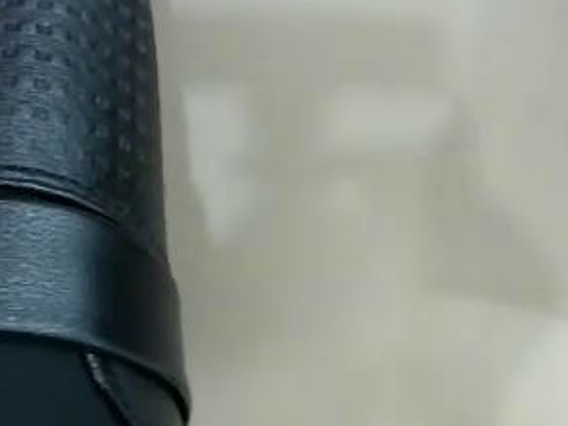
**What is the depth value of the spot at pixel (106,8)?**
13.1 centimetres

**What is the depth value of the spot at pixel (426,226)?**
19.5 centimetres

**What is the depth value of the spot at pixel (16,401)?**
9.4 centimetres

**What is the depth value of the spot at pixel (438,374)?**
20.2 centimetres

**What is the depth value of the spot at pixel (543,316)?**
20.4 centimetres

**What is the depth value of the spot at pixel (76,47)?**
12.3 centimetres

